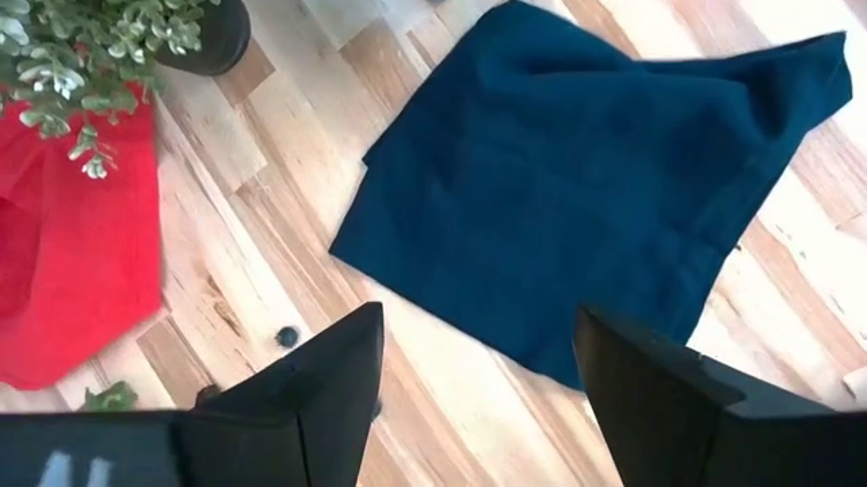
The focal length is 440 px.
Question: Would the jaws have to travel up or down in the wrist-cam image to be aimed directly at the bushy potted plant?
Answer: up

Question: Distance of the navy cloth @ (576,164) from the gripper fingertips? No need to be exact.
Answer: around 18 centimeters

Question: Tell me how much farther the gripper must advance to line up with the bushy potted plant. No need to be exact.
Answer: around 11 centimeters

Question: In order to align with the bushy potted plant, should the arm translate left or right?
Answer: left

